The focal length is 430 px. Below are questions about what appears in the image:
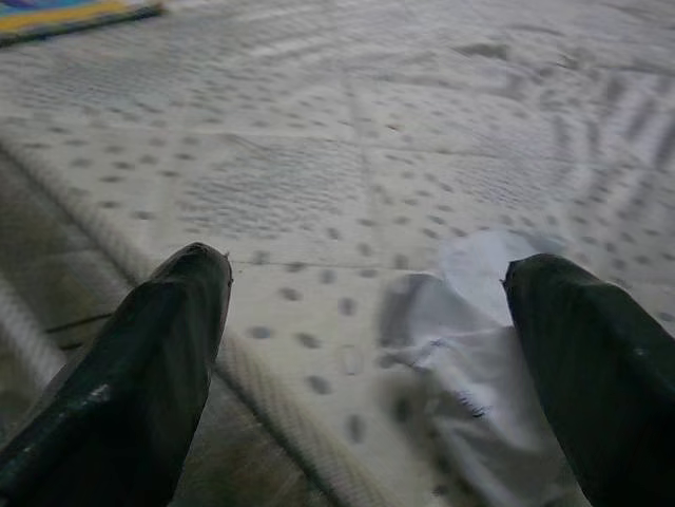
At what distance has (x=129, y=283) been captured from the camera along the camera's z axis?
164 millimetres

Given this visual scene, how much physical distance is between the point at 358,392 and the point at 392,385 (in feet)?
0.04

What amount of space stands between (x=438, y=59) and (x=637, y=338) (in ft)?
1.22

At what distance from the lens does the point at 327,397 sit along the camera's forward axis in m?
0.14

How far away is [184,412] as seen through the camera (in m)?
0.07

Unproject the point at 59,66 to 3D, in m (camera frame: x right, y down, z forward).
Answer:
(-0.185, -0.124, 0.287)

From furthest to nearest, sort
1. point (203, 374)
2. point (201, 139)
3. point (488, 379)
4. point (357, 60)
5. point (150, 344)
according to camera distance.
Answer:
point (357, 60) > point (201, 139) > point (488, 379) > point (203, 374) > point (150, 344)

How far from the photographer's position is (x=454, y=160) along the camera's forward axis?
25.7 cm

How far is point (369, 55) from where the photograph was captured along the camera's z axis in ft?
1.21

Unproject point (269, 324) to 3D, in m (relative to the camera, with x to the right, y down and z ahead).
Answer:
(-0.024, 0.026, 0.154)

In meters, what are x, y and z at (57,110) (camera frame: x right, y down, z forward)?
(-0.159, -0.081, 0.245)

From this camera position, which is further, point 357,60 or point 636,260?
point 357,60

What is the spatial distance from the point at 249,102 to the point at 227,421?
8.27 inches

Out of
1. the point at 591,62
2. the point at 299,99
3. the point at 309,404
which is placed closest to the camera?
the point at 309,404

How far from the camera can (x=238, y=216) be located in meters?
0.20

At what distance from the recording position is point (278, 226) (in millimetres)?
194

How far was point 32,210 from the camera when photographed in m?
0.19

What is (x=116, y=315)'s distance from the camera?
0.225ft

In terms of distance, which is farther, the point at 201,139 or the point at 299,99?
the point at 299,99

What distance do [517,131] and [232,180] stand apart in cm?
20.0

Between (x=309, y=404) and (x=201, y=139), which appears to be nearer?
(x=309, y=404)

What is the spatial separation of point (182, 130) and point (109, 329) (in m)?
0.20

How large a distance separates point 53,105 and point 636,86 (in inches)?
18.66
